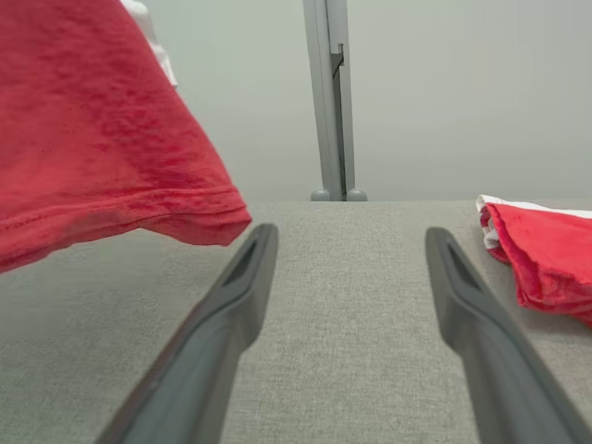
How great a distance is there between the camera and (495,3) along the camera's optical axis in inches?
20.20

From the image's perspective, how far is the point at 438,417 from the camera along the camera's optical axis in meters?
0.185

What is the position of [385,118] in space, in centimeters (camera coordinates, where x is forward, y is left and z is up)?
(64.1, -15.5, 18.1)

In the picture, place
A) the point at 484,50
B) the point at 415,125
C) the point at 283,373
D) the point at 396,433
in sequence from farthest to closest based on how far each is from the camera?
1. the point at 415,125
2. the point at 484,50
3. the point at 283,373
4. the point at 396,433

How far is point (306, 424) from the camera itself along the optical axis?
19.6 cm

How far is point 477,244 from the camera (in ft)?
1.020

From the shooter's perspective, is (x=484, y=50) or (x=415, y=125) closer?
(x=484, y=50)

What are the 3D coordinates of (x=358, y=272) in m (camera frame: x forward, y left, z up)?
(0.298, -0.050, -0.040)

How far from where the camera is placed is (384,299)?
0.870ft

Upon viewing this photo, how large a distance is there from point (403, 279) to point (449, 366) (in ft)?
0.271

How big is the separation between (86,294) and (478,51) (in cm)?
59.9

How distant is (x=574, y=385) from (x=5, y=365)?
0.347 meters

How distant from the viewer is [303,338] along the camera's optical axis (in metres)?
0.246

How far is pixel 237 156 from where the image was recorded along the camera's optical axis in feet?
2.446

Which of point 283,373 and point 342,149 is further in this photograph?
point 342,149

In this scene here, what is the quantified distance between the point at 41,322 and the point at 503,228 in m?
0.344

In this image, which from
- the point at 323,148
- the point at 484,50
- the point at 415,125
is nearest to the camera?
the point at 484,50

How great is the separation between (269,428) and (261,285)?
140mm

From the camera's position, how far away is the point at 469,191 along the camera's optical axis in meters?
0.665

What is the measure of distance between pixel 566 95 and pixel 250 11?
1.733ft

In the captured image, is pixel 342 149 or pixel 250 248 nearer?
pixel 250 248

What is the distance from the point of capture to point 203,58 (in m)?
0.671

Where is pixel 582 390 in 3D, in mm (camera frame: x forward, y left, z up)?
(182, -155, -93)
